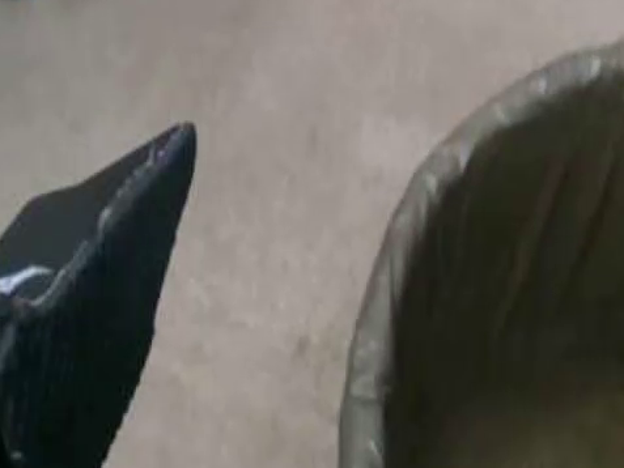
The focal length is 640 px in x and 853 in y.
distance camera to the surface at (306,179) (m):
0.541
deeper of the surface at (497,15) and the surface at (331,387):
surface at (497,15)
the surface at (84,55) camera range (m):
0.620
the surface at (474,43) distance from viewpoint (m):
0.616
the surface at (391,72) camera range (m):
0.601
the surface at (54,11) z distance from camera (m):
0.656
the surface at (474,43) → the surface at (391,72) length (m):
0.090
